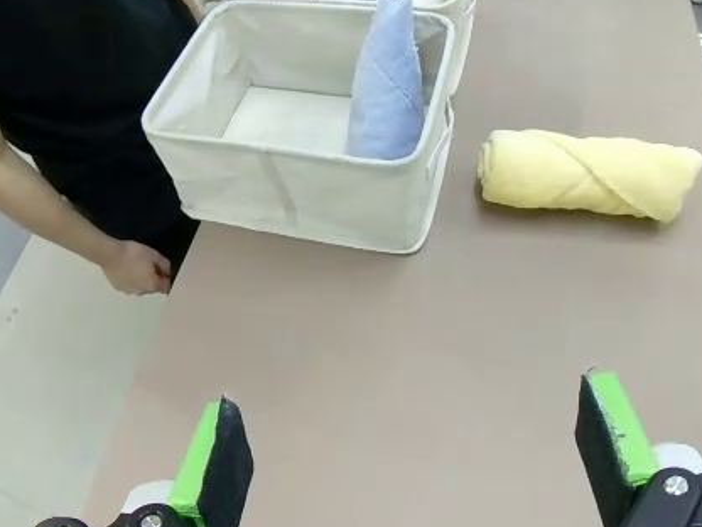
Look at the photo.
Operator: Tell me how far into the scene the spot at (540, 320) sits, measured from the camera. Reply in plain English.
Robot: That's 577 mm.
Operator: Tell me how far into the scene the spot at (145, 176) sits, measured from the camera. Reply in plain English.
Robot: That's 819 mm.
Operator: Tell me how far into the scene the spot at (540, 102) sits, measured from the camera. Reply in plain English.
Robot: That's 718 mm.
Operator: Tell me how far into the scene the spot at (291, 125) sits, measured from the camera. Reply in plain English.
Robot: That's 725 mm.
